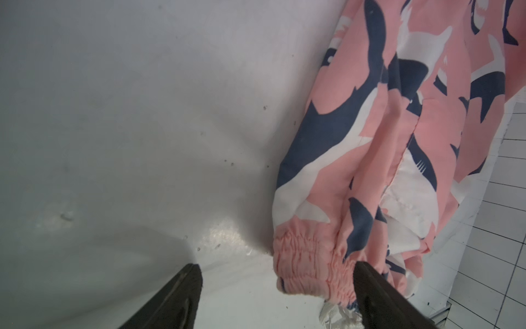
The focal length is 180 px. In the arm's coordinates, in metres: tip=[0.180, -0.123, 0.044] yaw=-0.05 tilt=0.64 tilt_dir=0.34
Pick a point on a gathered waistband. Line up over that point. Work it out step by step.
Gathered waistband: pixel (307, 255)
Where the gripper would land: (240, 237)
Offset right in the picture ≈ 0.024 m
Offset up in the picture ≈ -0.002 m
Picture right, in the arm's axes = (cos(yaw), sin(yaw)) = (cos(-0.05), sin(-0.05)) = (0.999, -0.050)
Picture up, in the arm's axes = (-sin(yaw), cos(yaw)) = (0.050, 0.999)
Move = offset right × picture right + offset up × picture up = 0.024 × (0.999, -0.050) + (-0.002) × (0.050, 0.999) = (0.024, -0.003) m
Goal = tip + move = (0.180, -0.123) + (0.024, -0.003) = (0.204, -0.126) m
Length of the move = √(0.024² + (-0.003)²) = 0.024 m
Already lined up (within 0.02 m)? 0.024 ≥ 0.02, so no
